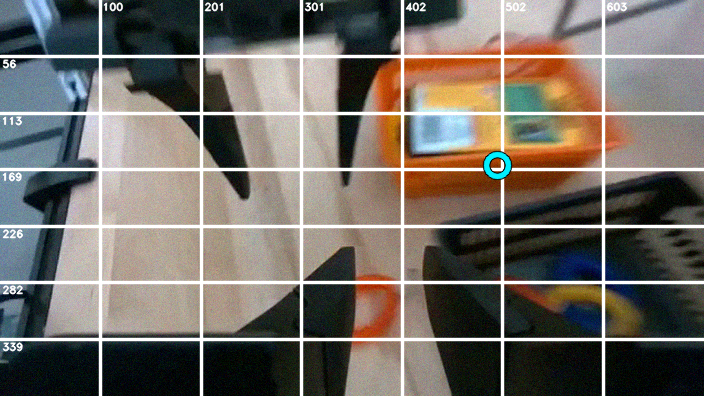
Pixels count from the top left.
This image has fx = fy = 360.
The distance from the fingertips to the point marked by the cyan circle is 151 millimetres.
